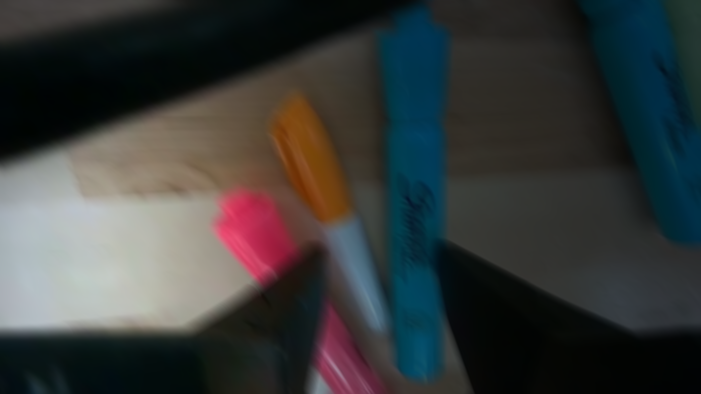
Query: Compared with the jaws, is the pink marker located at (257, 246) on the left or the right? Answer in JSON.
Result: {"estimate": "left"}
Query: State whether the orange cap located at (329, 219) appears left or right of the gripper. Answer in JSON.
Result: {"estimate": "left"}
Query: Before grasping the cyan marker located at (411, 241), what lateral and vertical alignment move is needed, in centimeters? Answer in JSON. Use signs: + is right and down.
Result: {"right_cm": 0.8, "down_cm": -0.6}
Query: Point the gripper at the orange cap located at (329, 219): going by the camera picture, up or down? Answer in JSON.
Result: {"estimate": "up"}
